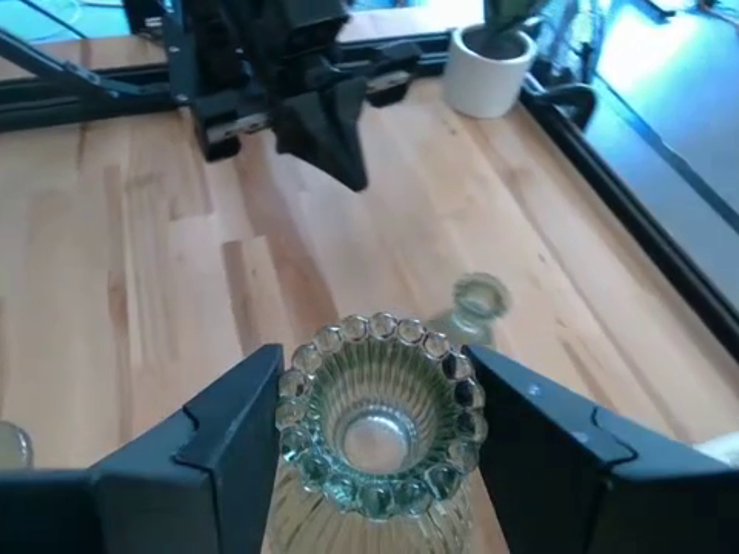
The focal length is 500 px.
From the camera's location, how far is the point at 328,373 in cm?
9.7

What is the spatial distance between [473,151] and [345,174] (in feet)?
0.889

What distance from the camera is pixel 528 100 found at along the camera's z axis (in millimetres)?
633

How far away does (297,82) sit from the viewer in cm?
35.3

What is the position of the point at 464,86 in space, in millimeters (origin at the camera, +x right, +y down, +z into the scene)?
(112, -227, 602)

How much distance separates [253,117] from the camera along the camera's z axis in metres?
0.359

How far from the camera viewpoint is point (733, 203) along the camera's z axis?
1906 millimetres

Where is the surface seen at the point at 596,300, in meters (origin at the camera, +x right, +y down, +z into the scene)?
(0.207, 0.022, 0.472)

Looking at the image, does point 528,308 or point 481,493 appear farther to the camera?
point 528,308

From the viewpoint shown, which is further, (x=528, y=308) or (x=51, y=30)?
(x=51, y=30)

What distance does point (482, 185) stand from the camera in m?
0.549

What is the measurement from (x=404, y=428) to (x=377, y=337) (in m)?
0.019

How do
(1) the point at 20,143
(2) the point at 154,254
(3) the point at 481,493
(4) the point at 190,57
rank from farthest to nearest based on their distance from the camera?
(4) the point at 190,57
(1) the point at 20,143
(2) the point at 154,254
(3) the point at 481,493

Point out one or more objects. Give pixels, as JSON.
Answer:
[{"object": "pale-green glass holder", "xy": [379, 416]}]

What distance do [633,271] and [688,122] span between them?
2119mm

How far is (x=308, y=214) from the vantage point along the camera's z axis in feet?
1.630

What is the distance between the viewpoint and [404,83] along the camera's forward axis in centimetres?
41.6

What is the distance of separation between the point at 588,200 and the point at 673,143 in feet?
6.174
